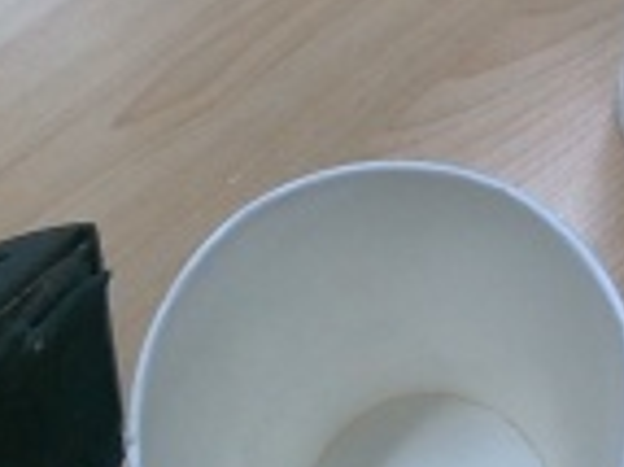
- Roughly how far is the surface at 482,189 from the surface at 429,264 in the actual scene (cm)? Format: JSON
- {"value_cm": 2.8}
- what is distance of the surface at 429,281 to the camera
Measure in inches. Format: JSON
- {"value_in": 6.8}
